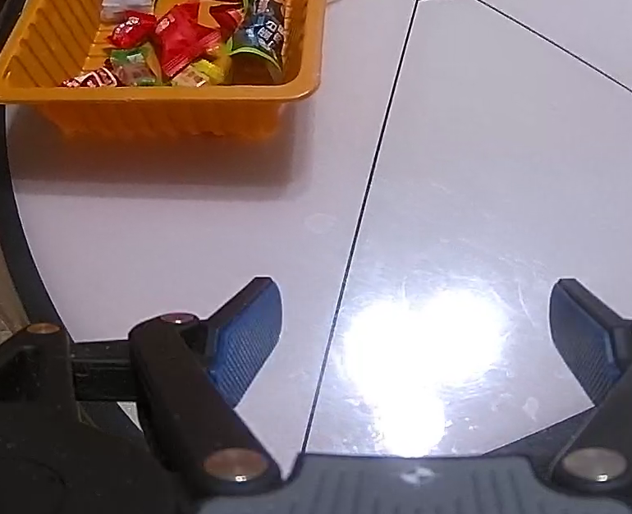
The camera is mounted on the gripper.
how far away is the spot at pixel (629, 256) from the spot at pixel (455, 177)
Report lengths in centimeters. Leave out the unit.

12.4

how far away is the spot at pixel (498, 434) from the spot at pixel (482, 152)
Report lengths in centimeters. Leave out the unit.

18.7

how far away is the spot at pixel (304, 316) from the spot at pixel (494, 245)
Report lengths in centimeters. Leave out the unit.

12.1

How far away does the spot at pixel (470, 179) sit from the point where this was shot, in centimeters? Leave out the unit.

38.1

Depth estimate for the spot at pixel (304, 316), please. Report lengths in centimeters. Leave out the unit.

34.2

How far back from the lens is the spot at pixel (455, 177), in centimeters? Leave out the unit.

38.3

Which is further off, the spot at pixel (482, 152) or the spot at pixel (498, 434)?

spot at pixel (482, 152)

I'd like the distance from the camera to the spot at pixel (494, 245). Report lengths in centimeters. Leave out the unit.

35.8

